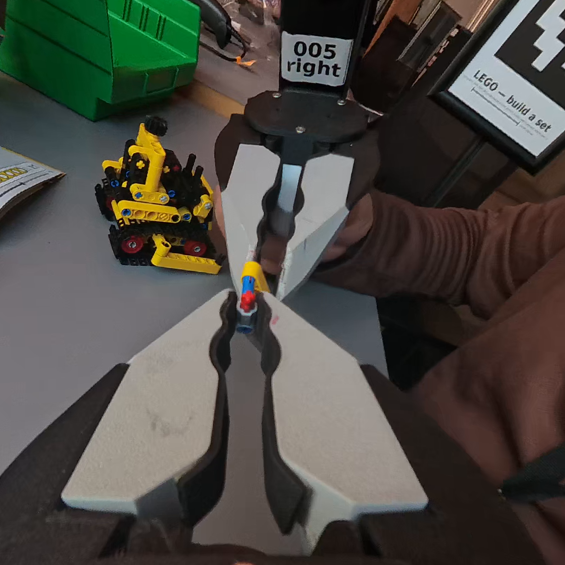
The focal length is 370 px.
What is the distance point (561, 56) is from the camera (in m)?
0.675

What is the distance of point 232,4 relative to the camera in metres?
0.850

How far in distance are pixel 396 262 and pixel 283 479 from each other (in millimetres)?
312

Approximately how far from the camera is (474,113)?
2.398ft

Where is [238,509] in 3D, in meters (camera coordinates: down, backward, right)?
(0.105, -0.156, -0.021)

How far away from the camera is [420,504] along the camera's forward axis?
0.062m

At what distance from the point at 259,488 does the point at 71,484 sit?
130 millimetres

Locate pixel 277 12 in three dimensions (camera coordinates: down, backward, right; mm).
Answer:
(-499, -780, -20)

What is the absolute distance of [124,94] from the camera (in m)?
0.370

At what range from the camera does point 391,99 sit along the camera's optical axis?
2.881m

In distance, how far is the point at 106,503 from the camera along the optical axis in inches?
2.22

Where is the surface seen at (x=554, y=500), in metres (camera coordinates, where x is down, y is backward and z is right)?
(0.130, -0.219, 0.157)

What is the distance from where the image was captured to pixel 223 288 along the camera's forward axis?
273 millimetres

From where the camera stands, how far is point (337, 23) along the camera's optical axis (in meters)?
0.215
